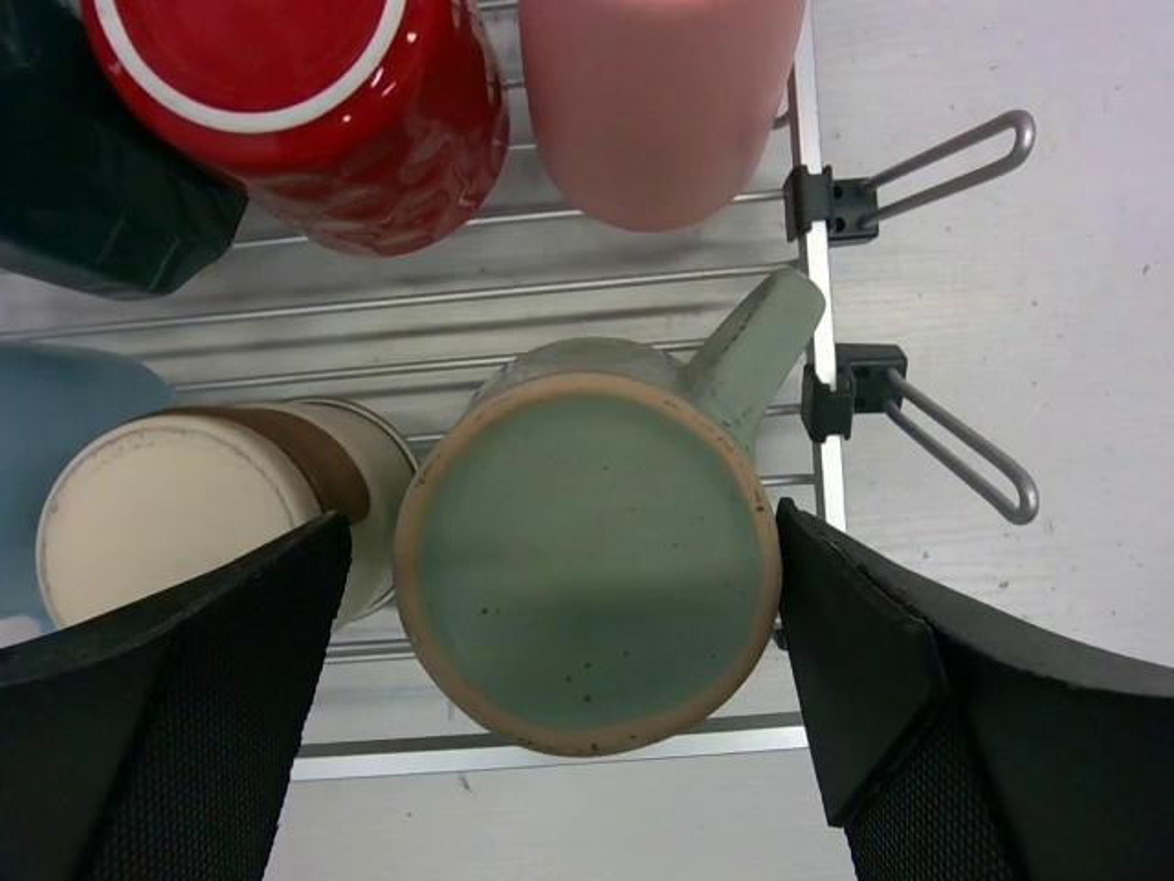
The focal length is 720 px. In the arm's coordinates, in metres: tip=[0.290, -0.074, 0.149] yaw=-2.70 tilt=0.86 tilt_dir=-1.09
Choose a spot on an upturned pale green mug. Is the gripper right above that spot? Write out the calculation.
Upturned pale green mug: at (587, 560)
Going straight down, the gripper lands at: (558, 564)
Gap right in the image ~ 0.006 m
Gap up in the image ~ 0.004 m
Image right, in the arm's axes = (cos(yaw), sin(yaw)) = (cos(-2.70), sin(-2.70)) = (-0.904, -0.427)
Image up, in the arm's axes = (-sin(yaw), cos(yaw)) = (0.427, -0.904)
Move = gap right * image right + gap up * image up = 0.006 * (-0.904, -0.427) + 0.004 * (0.427, -0.904) = (-0.004, -0.006) m
New position = tip + move = (0.290, -0.074) + (-0.004, -0.006) = (0.286, -0.080) m
Length of the move = sqrt((-0.004)**2 + (-0.006)**2) = 0.007 m
Lined up (within 0.02 m)? 0.007 < 0.02, so yes
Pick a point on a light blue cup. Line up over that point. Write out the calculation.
Light blue cup: at (55, 404)
Going straight down, the gripper lands at: (558, 564)
Gap right in the image ~ -0.137 m
Gap up in the image ~ 0.036 m
Image right, in the arm's axes = (cos(yaw), sin(yaw)) = (cos(-2.70), sin(-2.70)) = (-0.904, -0.427)
Image up, in the arm's axes = (-sin(yaw), cos(yaw)) = (0.427, -0.904)
Move = gap right * image right + gap up * image up = -0.137 * (-0.904, -0.427) + 0.036 * (0.427, -0.904) = (0.139, 0.026) m
New position = tip + move = (0.290, -0.074) + (0.139, 0.026) = (0.429, -0.048) m
Length of the move = sqrt(0.139**2 + 0.026**2) = 0.141 m
Lined up already (within 0.02 m)? 0.141 >= 0.02, so no
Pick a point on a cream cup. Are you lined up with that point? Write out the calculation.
Cream cup: at (175, 524)
Going straight down, the gripper lands at: (558, 564)
Gap right in the image ~ -0.085 m
Gap up in the image ~ 0.007 m
Image right, in the arm's axes = (cos(yaw), sin(yaw)) = (cos(-2.70), sin(-2.70)) = (-0.904, -0.427)
Image up, in the arm's axes = (-sin(yaw), cos(yaw)) = (0.427, -0.904)
Move = gap right * image right + gap up * image up = -0.085 * (-0.904, -0.427) + 0.007 * (0.427, -0.904) = (0.080, 0.030) m
New position = tip + move = (0.290, -0.074) + (0.080, 0.030) = (0.370, -0.044) m
Length of the move = sqrt(0.080**2 + 0.030**2) = 0.085 m
Lined up (within 0.02 m)? 0.085 >= 0.02, so no
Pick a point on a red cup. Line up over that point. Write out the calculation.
Red cup: at (312, 111)
Going straight down, the gripper lands at: (558, 564)
Gap right in the image ~ -0.054 m
Gap up in the image ~ 0.096 m
Image right, in the arm's axes = (cos(yaw), sin(yaw)) = (cos(-2.70), sin(-2.70)) = (-0.904, -0.427)
Image up, in the arm's axes = (-sin(yaw), cos(yaw)) = (0.427, -0.904)
Move = gap right * image right + gap up * image up = -0.054 * (-0.904, -0.427) + 0.096 * (0.427, -0.904) = (0.090, -0.064) m
New position = tip + move = (0.290, -0.074) + (0.090, -0.064) = (0.380, -0.138) m
Length of the move = sqrt(0.090**2 + (-0.064)**2) = 0.110 m
Lined up already (within 0.02 m)? 0.110 >= 0.02, so no
